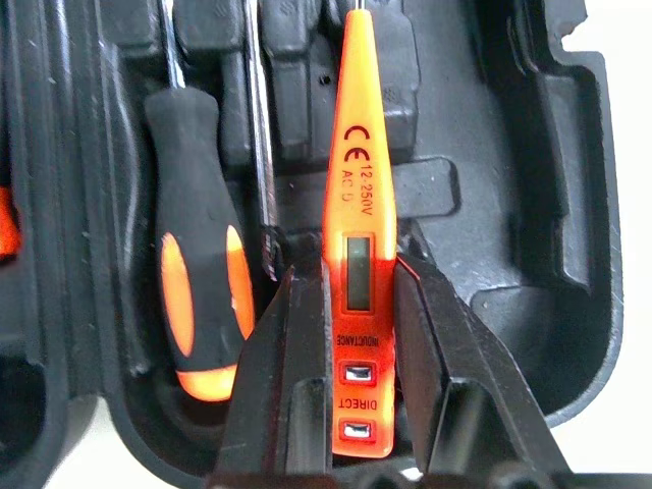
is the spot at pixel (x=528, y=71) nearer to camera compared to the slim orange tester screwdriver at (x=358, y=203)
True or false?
false
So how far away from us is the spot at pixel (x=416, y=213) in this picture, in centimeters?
approx. 12.1cm
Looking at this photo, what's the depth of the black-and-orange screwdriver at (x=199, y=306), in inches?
approx. 3.9in
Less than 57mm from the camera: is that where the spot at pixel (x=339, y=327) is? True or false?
false
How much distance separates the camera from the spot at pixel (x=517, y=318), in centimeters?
approx. 12.2cm
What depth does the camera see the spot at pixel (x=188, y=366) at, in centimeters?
approx. 10.0cm
